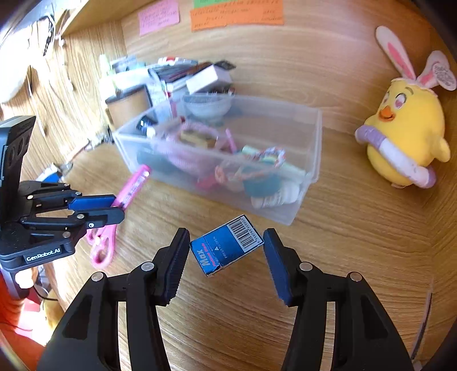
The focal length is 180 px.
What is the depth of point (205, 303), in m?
0.130
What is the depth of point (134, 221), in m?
0.198
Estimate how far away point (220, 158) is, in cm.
15.1
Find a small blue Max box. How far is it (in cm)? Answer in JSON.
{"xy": [226, 245], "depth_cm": 11.7}
